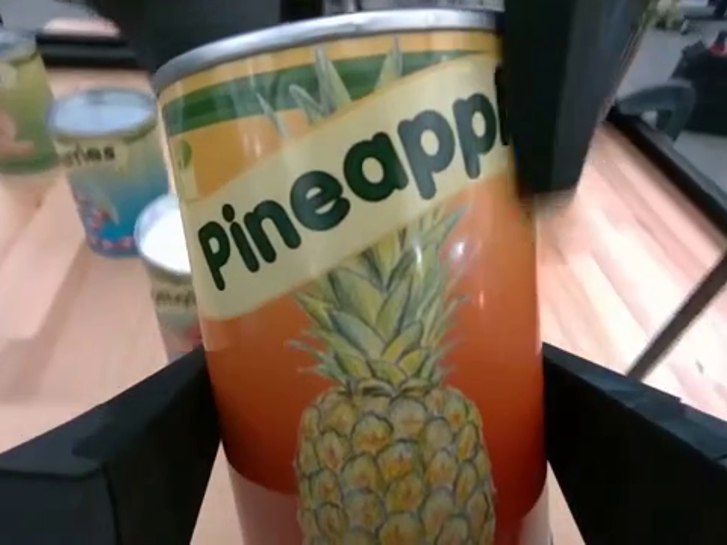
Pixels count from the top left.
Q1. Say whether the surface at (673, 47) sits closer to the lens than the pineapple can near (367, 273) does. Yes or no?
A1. no

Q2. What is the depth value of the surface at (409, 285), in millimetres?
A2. Approximately 72 mm.

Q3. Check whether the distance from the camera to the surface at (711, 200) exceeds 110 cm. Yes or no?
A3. no

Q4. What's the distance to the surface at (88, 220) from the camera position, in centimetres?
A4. Depth: 32.1 cm.

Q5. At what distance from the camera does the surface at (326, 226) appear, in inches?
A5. It's 2.7 in away.

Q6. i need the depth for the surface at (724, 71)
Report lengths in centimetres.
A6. It's 232.2 cm away.

